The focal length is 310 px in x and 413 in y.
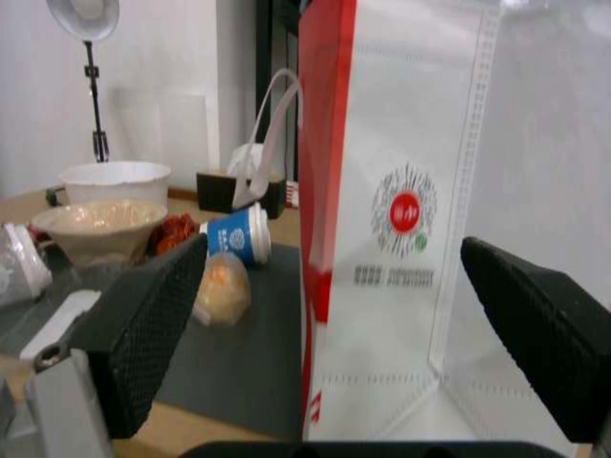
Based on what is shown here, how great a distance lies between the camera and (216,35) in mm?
823

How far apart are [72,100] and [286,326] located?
97.9 centimetres

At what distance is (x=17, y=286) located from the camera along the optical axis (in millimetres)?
406

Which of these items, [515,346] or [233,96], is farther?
[233,96]

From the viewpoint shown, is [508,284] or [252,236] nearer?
[508,284]

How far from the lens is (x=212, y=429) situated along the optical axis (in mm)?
286

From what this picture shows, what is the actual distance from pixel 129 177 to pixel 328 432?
30.12 inches

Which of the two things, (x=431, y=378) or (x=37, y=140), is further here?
(x=37, y=140)

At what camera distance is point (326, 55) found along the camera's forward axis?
0.18 metres

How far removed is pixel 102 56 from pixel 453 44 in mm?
1054

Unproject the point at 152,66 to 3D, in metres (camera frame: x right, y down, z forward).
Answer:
(-0.439, -0.357, 0.878)

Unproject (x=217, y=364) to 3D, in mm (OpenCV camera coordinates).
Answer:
(-102, 115, 357)

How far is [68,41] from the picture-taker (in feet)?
3.01

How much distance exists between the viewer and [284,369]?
357 millimetres

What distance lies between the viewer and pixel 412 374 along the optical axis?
20.9 cm

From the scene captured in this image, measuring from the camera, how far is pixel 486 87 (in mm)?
173

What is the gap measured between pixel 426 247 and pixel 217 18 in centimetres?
82.6

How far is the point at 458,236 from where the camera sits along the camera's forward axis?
0.627ft

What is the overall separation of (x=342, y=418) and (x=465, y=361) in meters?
0.09

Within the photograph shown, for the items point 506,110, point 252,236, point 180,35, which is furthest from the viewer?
point 180,35

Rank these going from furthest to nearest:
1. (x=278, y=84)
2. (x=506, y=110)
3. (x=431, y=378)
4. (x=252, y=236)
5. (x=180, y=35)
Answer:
(x=278, y=84), (x=180, y=35), (x=252, y=236), (x=431, y=378), (x=506, y=110)

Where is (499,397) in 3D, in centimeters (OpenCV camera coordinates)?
(13.3, 8.6, 21.0)

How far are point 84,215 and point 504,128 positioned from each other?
662 millimetres
